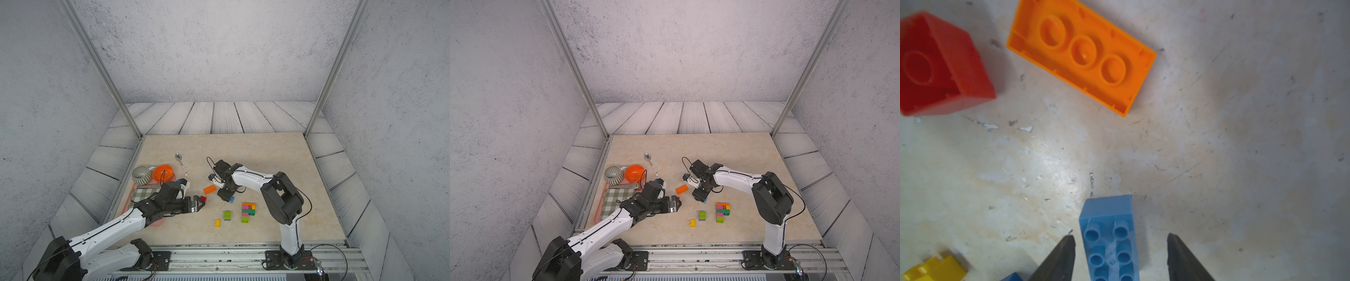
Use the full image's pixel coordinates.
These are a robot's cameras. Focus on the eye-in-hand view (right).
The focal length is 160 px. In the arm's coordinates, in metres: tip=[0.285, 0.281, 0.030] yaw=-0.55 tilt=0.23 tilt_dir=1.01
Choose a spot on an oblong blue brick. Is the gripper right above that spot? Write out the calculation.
Oblong blue brick: at (1109, 238)
Spot straight below the gripper: (1122, 238)
Offset right in the image ≈ -0.008 m
Offset up in the image ≈ 0.002 m
Image right, in the arm's axes = (cos(yaw), sin(yaw)) = (cos(-0.55), sin(-0.55)) = (0.853, -0.523)
Image up, in the arm's axes = (-sin(yaw), cos(yaw)) = (0.523, 0.853)
Move = offset right * image right + offset up * image up = -0.008 * (0.853, -0.523) + 0.002 * (0.523, 0.853) = (-0.006, 0.006) m
Target = tip + move = (0.285, 0.281) + (-0.006, 0.006) = (0.279, 0.287) m
Distance to move = sqrt((-0.006)^2 + 0.006^2) = 0.008 m
Lined up (within 0.02 m)? 0.008 < 0.02, so yes
